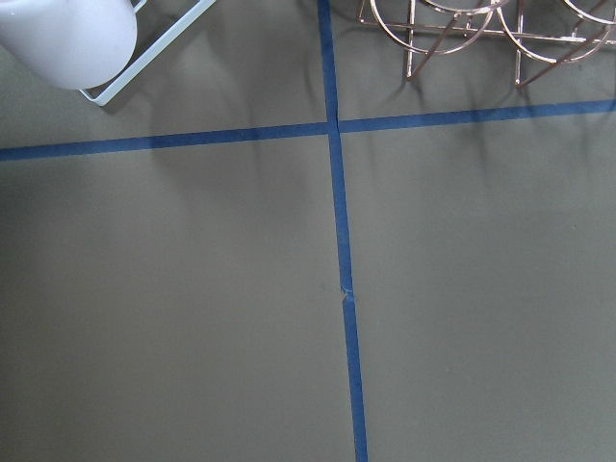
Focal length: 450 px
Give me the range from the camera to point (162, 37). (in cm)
about 34.7cm
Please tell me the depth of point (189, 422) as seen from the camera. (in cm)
about 36.1cm
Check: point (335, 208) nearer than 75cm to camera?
yes
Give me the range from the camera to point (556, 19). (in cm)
about 36.2cm
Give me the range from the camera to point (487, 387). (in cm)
about 36.6cm
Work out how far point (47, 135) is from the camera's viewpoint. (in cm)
about 35.5cm
